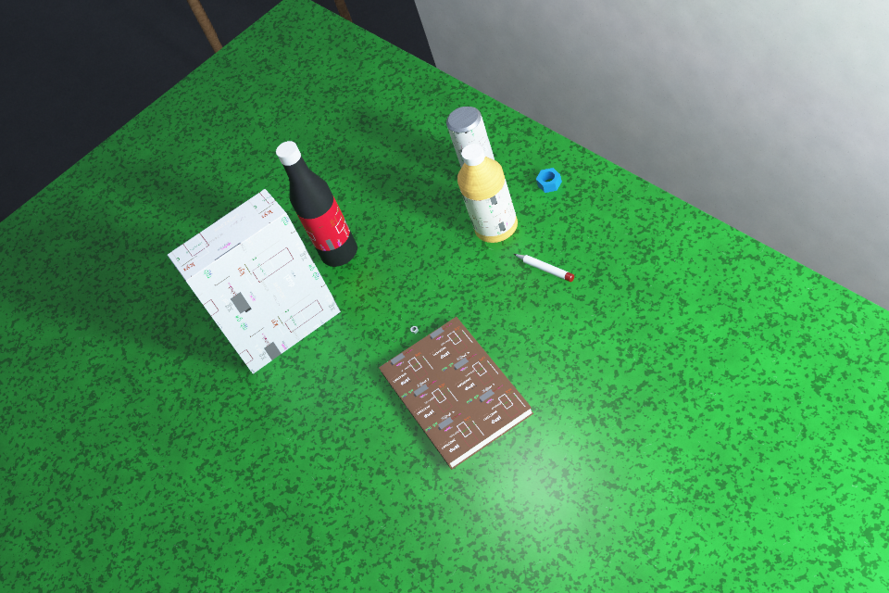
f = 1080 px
For this image, determine the depth of the nut @ 546,176. Answer in m. No need to be exact.

1.7 metres

depth check: the bottle @ 317,208 vs the spot at pixel 48,103, which is farther

The spot at pixel 48,103

dist the bottle @ 317,208 to the marker @ 546,267 in m? No need to be exact.

0.3 metres

